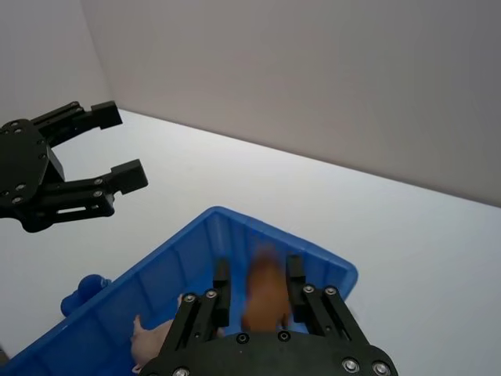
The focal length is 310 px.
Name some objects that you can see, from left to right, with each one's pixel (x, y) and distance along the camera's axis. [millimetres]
1. blue toy: [89, 286], 321 mm
2. blue plastic bin: [95, 339], 274 mm

